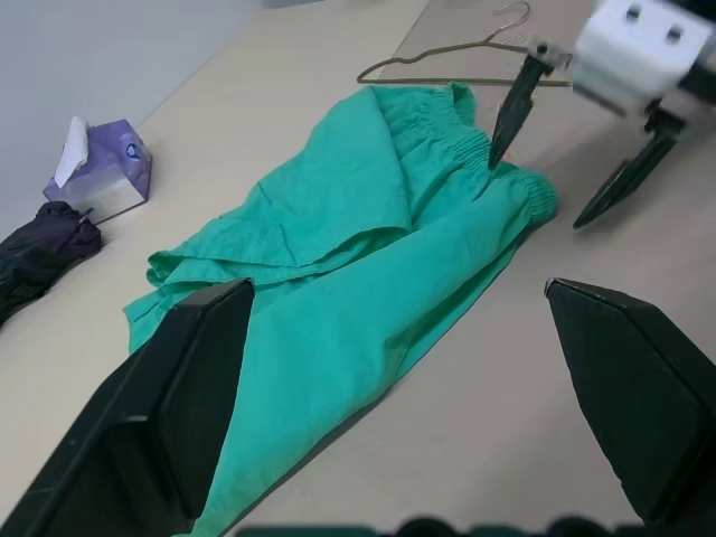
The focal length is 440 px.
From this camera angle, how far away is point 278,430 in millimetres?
240

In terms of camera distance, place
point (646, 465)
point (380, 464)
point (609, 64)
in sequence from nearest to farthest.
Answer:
point (646, 465)
point (609, 64)
point (380, 464)

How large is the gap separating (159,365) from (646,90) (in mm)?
220

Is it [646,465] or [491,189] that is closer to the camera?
[646,465]

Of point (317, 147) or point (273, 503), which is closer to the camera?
point (273, 503)

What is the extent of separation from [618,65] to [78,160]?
1.743 ft

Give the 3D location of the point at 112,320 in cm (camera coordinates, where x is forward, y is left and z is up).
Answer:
(41.0, 22.7, -4.6)

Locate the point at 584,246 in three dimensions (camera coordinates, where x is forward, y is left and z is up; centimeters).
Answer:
(29.5, -15.5, 1.7)

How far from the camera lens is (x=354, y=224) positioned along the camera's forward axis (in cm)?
34.9

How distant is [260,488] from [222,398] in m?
0.191

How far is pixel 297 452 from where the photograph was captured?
0.245 meters

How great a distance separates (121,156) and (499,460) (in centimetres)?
53.5

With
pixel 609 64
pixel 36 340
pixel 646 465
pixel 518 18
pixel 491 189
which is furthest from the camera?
pixel 518 18

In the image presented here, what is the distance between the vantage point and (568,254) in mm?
296

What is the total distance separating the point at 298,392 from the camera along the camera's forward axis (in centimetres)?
24.8

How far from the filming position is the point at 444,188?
13.66 inches

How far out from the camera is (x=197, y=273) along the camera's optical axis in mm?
368

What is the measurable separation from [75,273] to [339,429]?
0.383 m

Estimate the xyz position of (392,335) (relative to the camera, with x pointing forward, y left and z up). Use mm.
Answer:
(262, -22, -38)

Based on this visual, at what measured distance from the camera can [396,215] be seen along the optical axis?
13.12 inches

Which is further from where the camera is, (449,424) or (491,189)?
(491,189)

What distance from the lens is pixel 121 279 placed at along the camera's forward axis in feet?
1.480

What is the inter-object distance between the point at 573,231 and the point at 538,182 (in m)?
0.042
